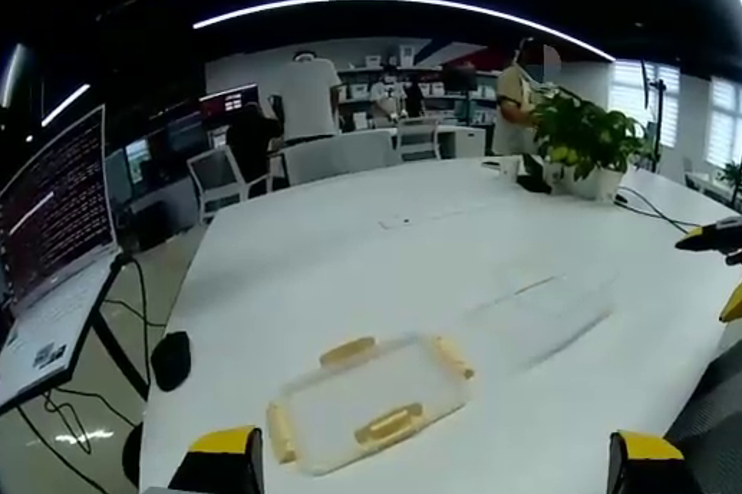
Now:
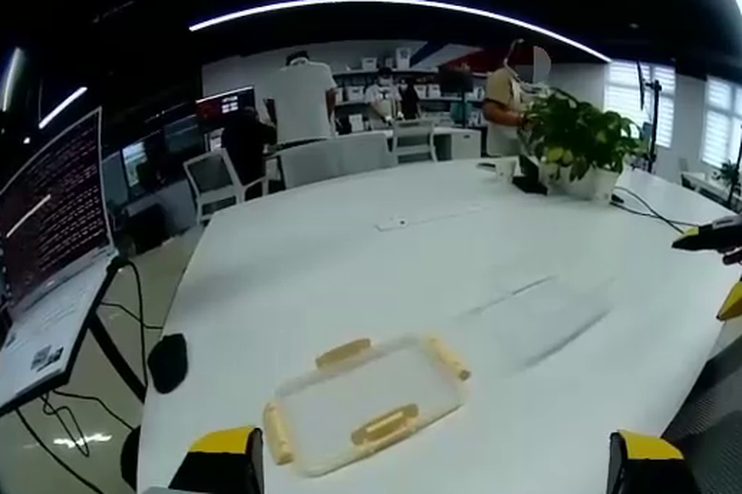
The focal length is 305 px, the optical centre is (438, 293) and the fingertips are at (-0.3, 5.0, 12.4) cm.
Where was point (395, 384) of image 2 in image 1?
[399, 382]
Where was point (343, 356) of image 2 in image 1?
[347, 355]
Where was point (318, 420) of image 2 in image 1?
[320, 419]
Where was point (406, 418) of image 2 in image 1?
[411, 417]
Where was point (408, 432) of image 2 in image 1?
[412, 431]
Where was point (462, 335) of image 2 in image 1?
[467, 334]
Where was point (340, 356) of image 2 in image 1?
[344, 354]
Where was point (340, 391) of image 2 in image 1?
[344, 389]
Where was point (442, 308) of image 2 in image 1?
[443, 308]
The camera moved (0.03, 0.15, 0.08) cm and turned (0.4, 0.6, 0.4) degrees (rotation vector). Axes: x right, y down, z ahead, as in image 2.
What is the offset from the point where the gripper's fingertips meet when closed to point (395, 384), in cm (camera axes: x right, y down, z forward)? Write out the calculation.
In image 1: (399, 382)
Lens distortion: small
Corrected for the turn = (399, 382) rotated by (-0.4, -0.6, -0.4) degrees = (396, 385)
Disparity in x = 396 - 395 = 1 px, too small to triangulate
Depth by eye ≈ 28.9 cm
Right of the camera ≈ -4.3 cm
Down from the camera ≈ 8.9 cm
From the fingertips = (right, down, depth) - fingertips = (-4.3, 8.9, 28.9) - (-0.3, 5.0, 12.4) = (-4.0, 3.9, 16.5) cm
Between the fingers? no
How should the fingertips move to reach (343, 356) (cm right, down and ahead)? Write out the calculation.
In image 1: (347, 355)
Lens distortion: small
Corrected for the turn = (347, 355) rotated by (-0.4, -0.6, -0.4) degrees = (344, 358)
Disparity in y = 358 - 356 = 2 px, too small to triangulate
Depth by eye ≈ 29.0 cm
Right of the camera ≈ -9.5 cm
Down from the camera ≈ 6.3 cm
From the fingertips = (right, down, depth) - fingertips = (-9.5, 6.3, 29.0) - (-0.3, 5.0, 12.4) = (-9.2, 1.3, 16.6) cm
Between the fingers? no
